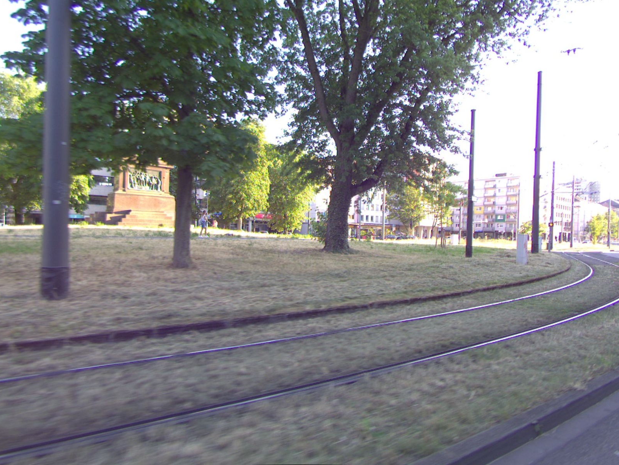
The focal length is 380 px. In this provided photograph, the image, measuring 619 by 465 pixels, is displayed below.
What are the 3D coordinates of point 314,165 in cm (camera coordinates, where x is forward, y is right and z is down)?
(1777, 22, -299)

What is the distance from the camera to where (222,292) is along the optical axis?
6831 mm

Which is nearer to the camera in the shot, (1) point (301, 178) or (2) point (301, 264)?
(2) point (301, 264)

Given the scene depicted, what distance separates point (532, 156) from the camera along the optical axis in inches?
1001

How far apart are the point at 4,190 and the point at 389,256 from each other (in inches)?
1796

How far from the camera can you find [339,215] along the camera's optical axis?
16.6 m

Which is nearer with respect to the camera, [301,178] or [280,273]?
[280,273]

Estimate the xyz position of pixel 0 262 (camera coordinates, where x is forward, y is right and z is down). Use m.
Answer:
(8.94, -7.38, 0.69)

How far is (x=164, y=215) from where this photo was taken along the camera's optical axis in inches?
1256

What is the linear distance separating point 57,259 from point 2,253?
6.01 metres

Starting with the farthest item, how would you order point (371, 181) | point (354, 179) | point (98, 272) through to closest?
point (371, 181)
point (354, 179)
point (98, 272)

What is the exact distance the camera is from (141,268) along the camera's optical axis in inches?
343

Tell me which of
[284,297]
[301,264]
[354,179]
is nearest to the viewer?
[284,297]

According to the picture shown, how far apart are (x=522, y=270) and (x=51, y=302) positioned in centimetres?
1351

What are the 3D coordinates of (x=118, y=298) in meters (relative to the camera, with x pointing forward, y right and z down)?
(6.04, -3.06, 1.01)

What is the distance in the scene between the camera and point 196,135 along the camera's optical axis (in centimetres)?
749

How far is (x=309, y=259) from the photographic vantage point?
11.7 metres

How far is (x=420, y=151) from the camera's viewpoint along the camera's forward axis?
15678mm

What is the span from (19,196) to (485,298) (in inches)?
1907

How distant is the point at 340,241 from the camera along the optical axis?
16788mm

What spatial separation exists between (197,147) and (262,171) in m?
45.8

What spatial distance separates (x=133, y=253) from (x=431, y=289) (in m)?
8.49

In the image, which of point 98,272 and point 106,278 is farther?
point 98,272
